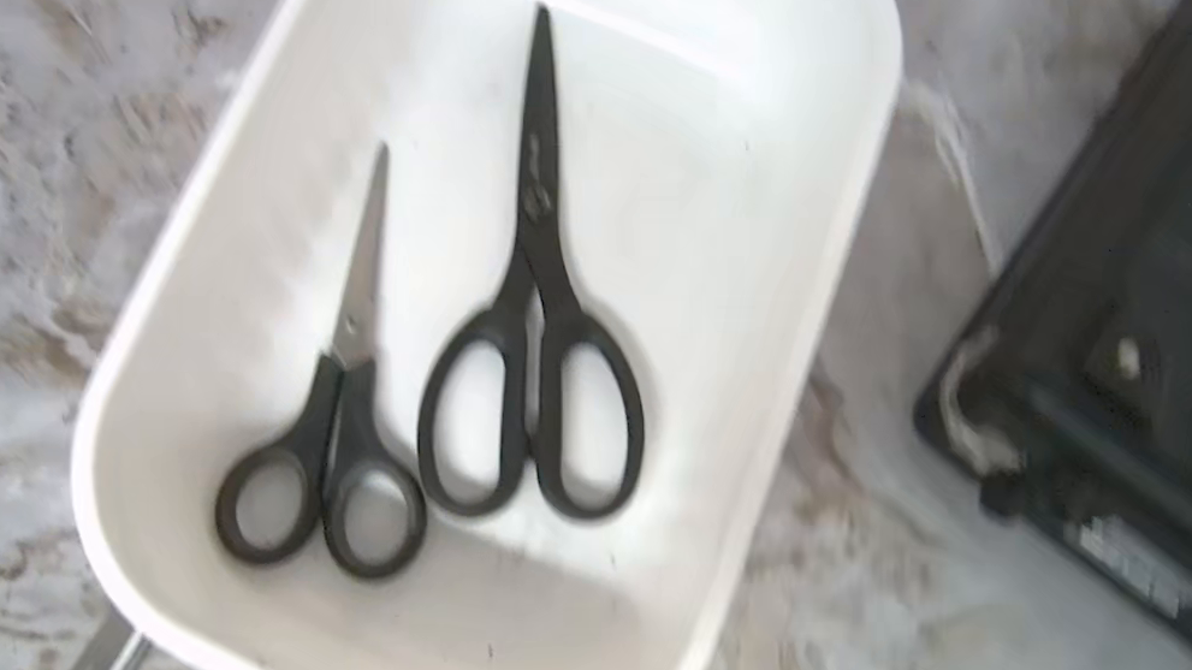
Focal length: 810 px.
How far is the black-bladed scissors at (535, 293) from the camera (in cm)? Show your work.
Physical size ~ 15.5 cm
Edge pixels: (530, 457), (544, 6)
Apparent size = sqrt((544 - 530)**2 + (457 - 6)**2) = 451 px
Distance from the camera = focal length * physical size / apparent size = 810 * 15.5 / 451 = 27.8 cm
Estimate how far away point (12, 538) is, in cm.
26.1
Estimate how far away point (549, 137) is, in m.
0.284
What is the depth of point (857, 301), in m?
0.281
